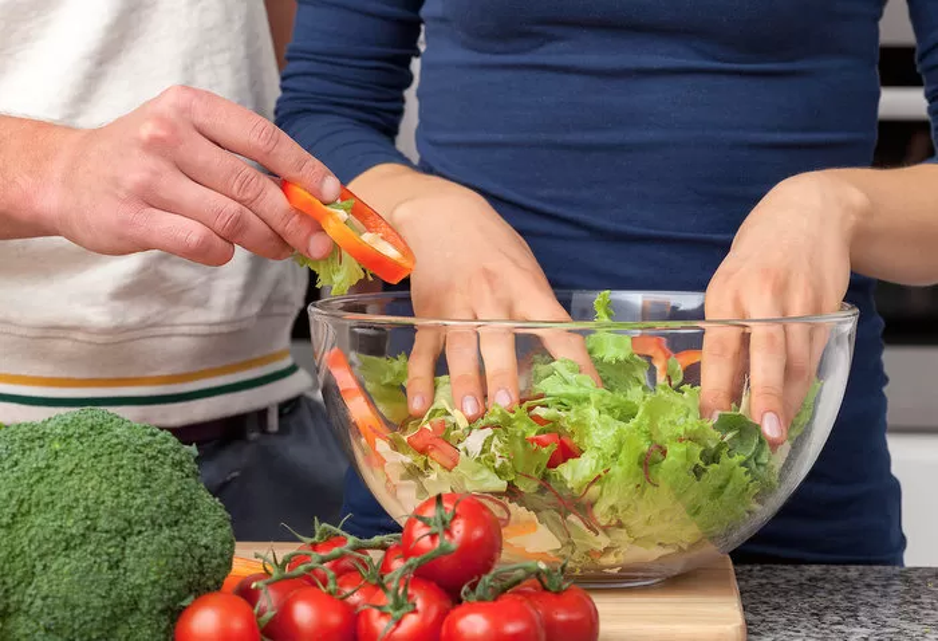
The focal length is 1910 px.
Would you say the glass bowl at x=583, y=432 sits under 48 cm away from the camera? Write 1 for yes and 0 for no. 0
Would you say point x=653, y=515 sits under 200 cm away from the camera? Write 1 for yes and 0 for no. 1
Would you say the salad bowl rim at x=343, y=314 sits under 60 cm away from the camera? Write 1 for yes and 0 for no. 0
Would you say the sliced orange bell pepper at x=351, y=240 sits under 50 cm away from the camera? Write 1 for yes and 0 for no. 0
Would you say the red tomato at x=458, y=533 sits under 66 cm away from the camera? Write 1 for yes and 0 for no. 0
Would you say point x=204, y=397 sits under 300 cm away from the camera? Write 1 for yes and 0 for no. 1
